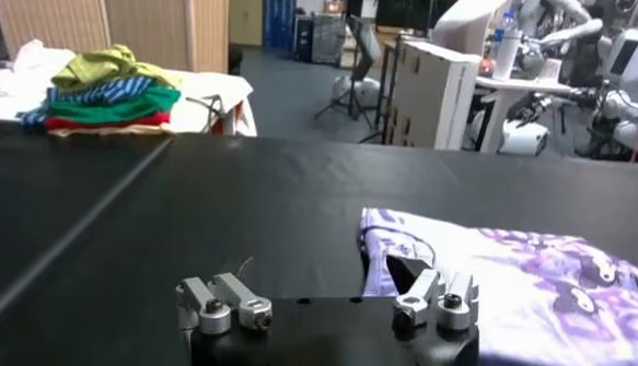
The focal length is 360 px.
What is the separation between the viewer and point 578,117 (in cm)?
399.3

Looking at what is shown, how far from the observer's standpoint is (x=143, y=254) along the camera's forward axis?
39.2 cm

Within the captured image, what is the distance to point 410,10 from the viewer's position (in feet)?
6.904

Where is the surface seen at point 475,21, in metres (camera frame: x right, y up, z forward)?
(1.033, 1.068, 2.379)

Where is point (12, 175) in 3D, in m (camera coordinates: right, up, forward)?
(-0.460, 0.011, 0.520)

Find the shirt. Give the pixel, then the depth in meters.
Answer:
[528,293], 0.334 meters

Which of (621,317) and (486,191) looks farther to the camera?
(486,191)

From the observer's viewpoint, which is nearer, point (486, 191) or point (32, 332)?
point (32, 332)

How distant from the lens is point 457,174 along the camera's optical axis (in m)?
0.637

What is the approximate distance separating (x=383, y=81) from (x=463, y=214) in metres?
3.088

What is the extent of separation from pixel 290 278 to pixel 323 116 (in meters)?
3.248

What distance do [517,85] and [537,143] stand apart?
1.726 metres

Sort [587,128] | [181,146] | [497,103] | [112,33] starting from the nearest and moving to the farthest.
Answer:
1. [181,146]
2. [497,103]
3. [112,33]
4. [587,128]

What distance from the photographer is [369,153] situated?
687 mm

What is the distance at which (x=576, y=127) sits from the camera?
3686 mm

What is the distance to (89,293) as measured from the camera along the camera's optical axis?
13.25 inches

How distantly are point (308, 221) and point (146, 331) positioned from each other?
0.231 metres

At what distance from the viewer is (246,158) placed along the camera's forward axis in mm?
630
